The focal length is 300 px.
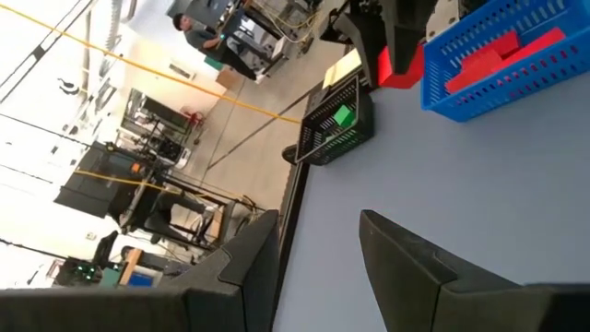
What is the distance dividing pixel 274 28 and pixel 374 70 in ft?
16.44

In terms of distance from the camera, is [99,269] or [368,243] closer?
[368,243]

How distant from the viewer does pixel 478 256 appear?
0.896 feet

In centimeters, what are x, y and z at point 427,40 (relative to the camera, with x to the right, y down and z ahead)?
(19.5, -19.3, 44.4)

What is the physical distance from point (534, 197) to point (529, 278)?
70 millimetres

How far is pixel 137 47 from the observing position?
5038mm

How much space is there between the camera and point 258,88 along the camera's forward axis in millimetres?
5042

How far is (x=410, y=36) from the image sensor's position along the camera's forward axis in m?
0.23

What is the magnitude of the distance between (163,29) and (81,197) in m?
3.64

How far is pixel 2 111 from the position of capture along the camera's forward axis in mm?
3368

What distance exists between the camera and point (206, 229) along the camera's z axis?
3.10 m

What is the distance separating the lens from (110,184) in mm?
2457

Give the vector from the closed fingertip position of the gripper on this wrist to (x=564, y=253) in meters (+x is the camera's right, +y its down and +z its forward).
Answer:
(0.193, 0.045, 0.115)

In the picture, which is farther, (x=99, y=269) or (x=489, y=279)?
(x=99, y=269)

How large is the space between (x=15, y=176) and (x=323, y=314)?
4340mm

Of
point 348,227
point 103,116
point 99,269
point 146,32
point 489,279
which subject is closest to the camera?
point 489,279

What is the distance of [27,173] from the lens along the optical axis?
3395mm

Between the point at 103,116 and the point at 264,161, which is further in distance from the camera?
the point at 103,116

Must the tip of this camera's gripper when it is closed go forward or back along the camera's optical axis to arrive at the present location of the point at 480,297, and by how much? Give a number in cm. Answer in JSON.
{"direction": "back", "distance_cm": 6.4}

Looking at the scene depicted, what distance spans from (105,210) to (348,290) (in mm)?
2670

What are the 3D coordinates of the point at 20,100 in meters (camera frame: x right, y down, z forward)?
(-3.281, -0.817, 3.503)

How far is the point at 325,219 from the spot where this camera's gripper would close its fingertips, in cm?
38.5

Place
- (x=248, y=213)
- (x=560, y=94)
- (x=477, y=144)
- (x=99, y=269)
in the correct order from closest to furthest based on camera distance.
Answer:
(x=560, y=94) < (x=477, y=144) < (x=99, y=269) < (x=248, y=213)

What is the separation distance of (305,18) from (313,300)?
15.694 feet

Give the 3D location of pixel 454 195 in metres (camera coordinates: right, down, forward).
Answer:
(0.170, 0.028, 0.321)

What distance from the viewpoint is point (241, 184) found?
358.1 centimetres

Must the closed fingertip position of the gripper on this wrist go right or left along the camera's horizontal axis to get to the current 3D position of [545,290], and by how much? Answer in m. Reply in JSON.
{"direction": "right", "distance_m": 0.019}
